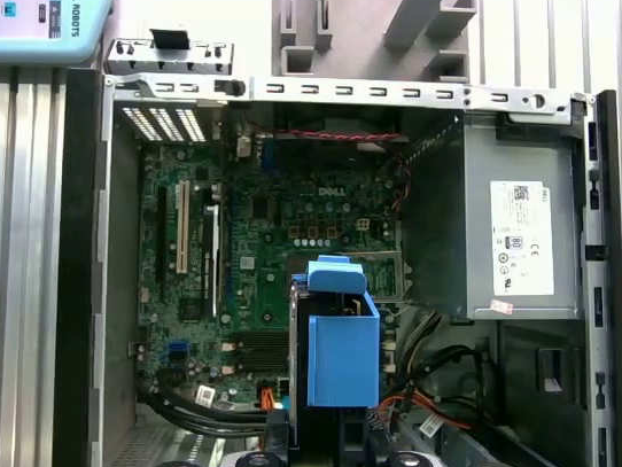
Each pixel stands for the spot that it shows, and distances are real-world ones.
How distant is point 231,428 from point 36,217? 27.9 cm
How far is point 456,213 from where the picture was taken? 32.5 cm
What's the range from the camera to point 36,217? 43.4 cm
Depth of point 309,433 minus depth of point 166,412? -22.7 cm
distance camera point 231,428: 34.8 cm
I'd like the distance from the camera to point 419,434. 40.1 cm
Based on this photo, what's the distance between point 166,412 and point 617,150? 38.1 cm
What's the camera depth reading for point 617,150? 30.7 cm
